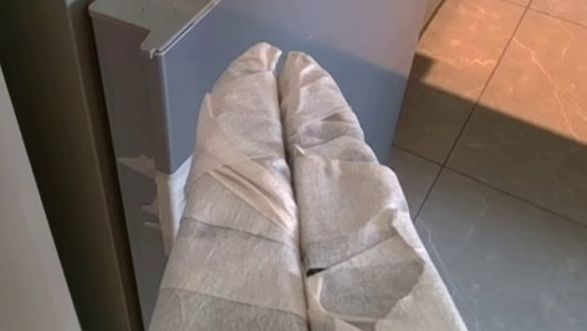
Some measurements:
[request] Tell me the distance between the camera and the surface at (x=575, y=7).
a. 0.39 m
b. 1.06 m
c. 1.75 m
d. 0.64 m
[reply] c. 1.75 m
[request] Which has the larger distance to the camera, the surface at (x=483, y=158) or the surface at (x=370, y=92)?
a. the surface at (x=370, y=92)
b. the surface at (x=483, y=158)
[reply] b. the surface at (x=483, y=158)
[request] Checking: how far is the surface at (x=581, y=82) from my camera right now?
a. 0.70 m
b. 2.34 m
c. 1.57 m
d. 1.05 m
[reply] c. 1.57 m
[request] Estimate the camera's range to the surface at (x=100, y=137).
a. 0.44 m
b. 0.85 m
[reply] a. 0.44 m
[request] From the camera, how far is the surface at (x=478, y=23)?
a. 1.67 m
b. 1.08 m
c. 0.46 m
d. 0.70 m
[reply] a. 1.67 m
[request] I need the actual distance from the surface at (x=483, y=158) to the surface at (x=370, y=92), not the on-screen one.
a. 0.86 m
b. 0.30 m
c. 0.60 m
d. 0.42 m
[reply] c. 0.60 m
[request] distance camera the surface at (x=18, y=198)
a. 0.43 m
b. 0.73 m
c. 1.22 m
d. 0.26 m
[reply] a. 0.43 m
